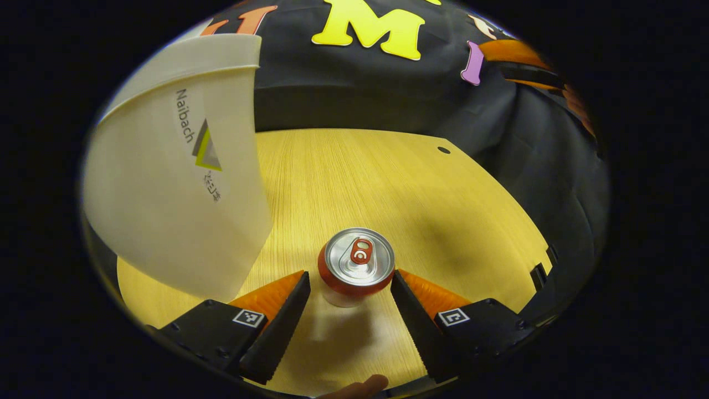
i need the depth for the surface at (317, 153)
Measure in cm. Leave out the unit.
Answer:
40.7
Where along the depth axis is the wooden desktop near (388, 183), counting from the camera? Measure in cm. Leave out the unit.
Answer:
35.4
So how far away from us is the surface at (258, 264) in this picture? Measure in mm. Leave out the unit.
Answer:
190
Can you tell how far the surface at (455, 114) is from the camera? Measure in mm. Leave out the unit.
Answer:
530
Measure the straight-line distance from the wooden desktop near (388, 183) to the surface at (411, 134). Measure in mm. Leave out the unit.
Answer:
374
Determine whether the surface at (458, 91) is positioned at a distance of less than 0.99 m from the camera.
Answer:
yes
